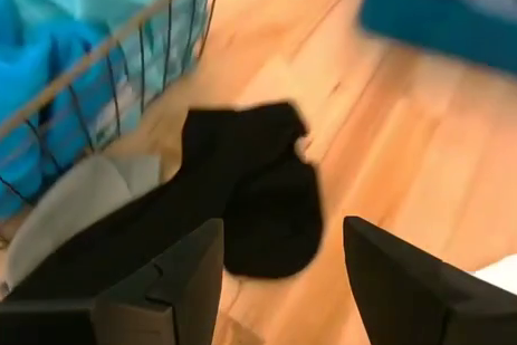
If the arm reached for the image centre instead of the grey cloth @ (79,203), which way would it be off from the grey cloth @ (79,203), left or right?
right

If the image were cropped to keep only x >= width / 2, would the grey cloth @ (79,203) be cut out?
yes

